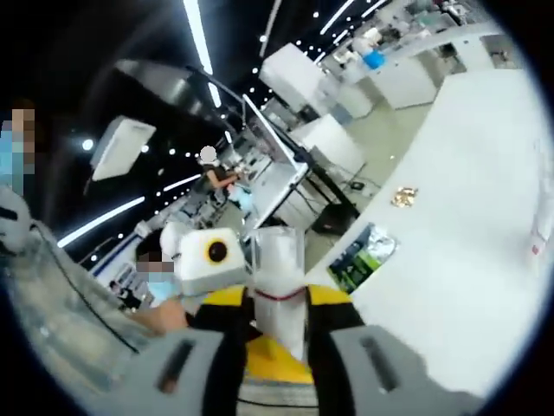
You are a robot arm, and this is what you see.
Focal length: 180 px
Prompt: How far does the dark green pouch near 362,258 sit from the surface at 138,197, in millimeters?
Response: Close to 4874 mm.

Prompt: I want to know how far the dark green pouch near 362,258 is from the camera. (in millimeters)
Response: 347 mm or so.

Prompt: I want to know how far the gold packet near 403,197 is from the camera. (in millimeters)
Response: I'd estimate 359 mm.

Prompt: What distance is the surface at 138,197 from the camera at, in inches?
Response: I'd say 140.4 in.

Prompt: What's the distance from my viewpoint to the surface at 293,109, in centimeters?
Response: It's 428.8 cm away.

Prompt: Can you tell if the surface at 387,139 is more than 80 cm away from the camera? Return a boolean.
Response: true

